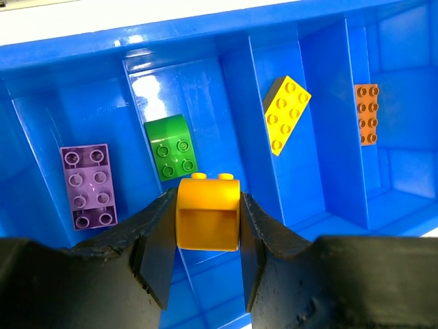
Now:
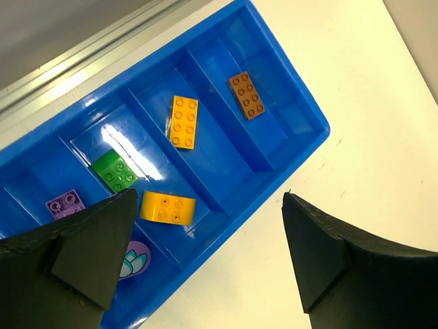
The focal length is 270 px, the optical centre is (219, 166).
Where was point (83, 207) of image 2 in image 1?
[109, 174]
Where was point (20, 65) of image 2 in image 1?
out of view
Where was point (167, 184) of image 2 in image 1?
hidden
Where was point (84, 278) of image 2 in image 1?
on the gripper
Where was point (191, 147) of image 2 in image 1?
[277, 153]
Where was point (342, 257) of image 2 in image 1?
on the gripper
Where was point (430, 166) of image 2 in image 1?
out of view
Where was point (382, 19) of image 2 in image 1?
out of view
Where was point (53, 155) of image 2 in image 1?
[97, 84]
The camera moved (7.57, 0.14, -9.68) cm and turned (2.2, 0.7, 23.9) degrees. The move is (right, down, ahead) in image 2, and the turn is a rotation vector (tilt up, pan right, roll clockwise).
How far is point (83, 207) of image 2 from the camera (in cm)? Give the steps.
Match in image 1: (109, 174)
Lens distortion: small
Without the rotation = (109, 174) rotated by (-2.2, -0.7, -23.9) degrees = (120, 229)
Disparity in x = 120 - 83 = 37 px
Pixels from centre = 120 - 219 = -99 px
Depth = (focal length * move right - pixels from centre * move ahead) / disparity = (270 * 7.57 - (-99) * (-9.68)) / 37 = (2043.9 - 958.32) / 37 = 1085.58 / 37 = 29.3 cm
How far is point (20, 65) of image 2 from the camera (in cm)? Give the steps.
Match in image 1: out of view, so can't triangulate
Depth by eye: about 30.0 cm
